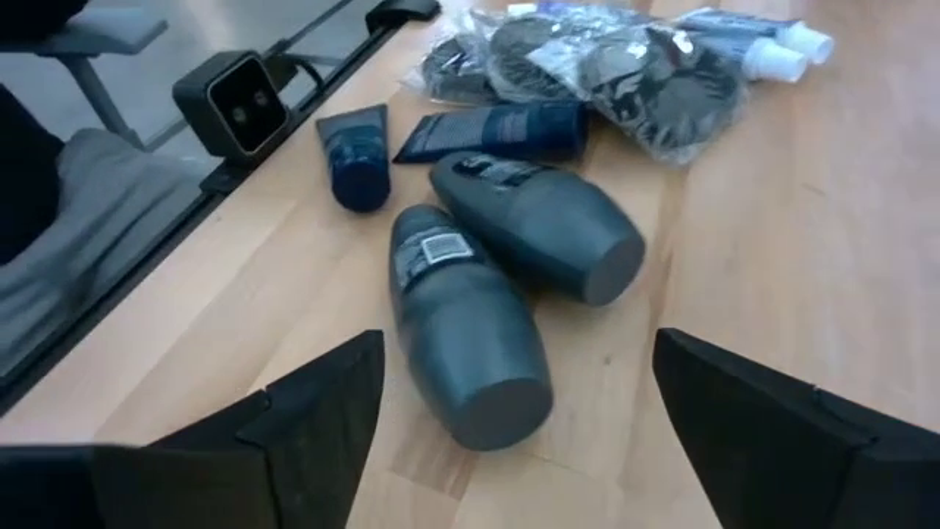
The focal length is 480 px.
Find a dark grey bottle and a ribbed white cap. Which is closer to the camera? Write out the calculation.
Dark grey bottle: pixel (467, 332), depth ≈ 14.3 cm
Ribbed white cap: pixel (808, 41), depth ≈ 26.5 cm
Depths: 14.3 < 26.5
Answer: dark grey bottle
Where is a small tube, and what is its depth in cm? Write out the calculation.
Pixel: (354, 138)
Edges: (330, 169), (387, 155)
Span in pixels = √((387 - 330)² + (169 - 155)²) = 59 px
Physical span ≈ 2.8 cm
Distance from the camera = focal length · physical span / span in pixels = 480 · 2.8 / 59 = 22.8 cm
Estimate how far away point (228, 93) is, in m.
0.250
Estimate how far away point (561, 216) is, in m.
0.169
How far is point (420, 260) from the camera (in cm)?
17.2
